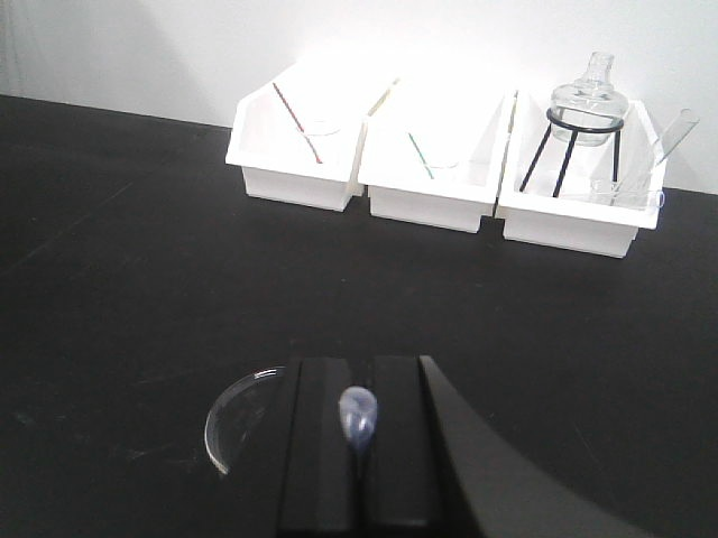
Would you say the spot at <89, 253> lies more than 0.84 metres from where the camera is? -> no
Work out how far the spot at <99, 397> is from the camera's viewpoint. -> about 0.411 metres
Between the spot at <608, 415> and the spot at <711, 33>, what's closest to the camera? -> the spot at <608, 415>
What distance is the spot at <633, 300> from the camera at? -> about 0.526 metres
Out of the spot at <373, 322> and the spot at <517, 63>, which is closer in? -> the spot at <373, 322>
Could you tell me how far apart the spot at <89, 253> and the spot at <633, 300> really are? -> about 0.537 metres
